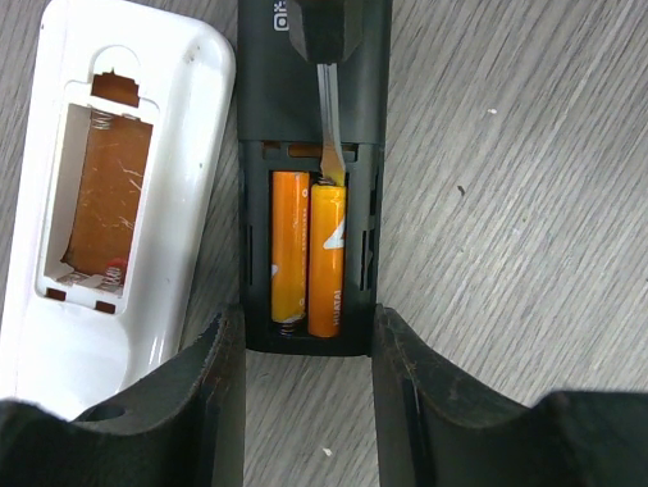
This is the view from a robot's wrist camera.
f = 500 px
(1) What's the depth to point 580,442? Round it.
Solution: 4 cm.
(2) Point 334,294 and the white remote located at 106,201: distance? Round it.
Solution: 7 cm.
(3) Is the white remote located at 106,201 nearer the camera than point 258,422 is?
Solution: Yes.
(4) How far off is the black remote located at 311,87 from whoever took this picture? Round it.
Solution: 13 cm.
